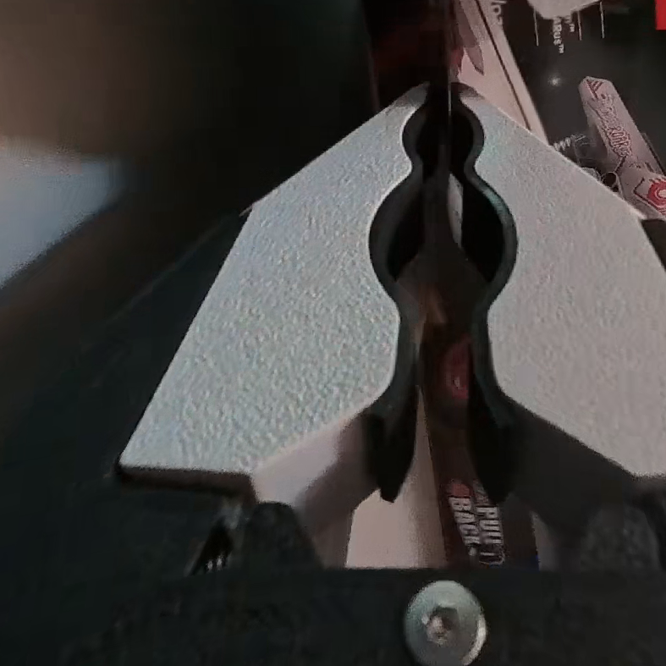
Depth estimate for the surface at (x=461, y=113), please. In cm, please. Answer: About 11.2 centimeters
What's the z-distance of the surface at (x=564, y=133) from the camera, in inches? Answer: About 8.8 inches
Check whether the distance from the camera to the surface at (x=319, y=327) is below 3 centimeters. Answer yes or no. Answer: No
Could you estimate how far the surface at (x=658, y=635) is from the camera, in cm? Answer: About 5.3 centimeters
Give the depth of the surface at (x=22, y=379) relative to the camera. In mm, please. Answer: About 118 millimeters
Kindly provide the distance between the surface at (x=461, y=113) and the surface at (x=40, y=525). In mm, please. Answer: About 82 millimeters
